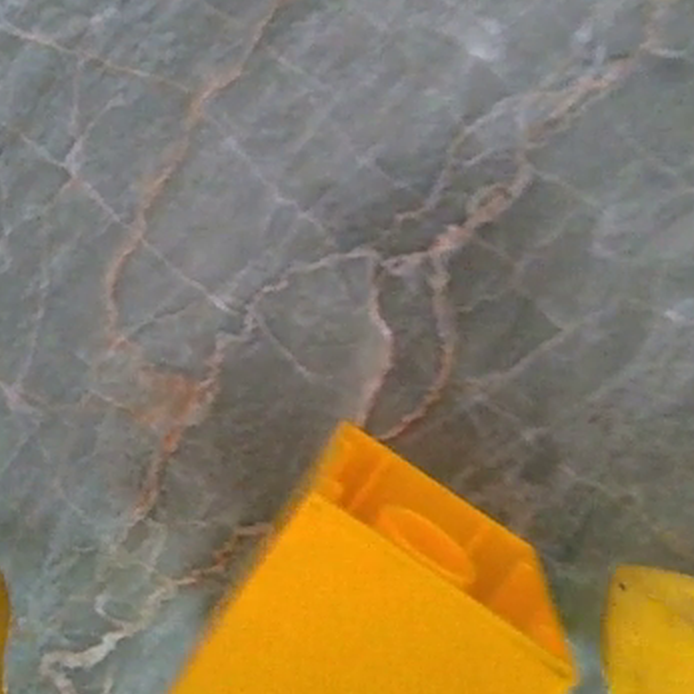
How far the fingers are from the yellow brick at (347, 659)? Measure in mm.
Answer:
~13 mm
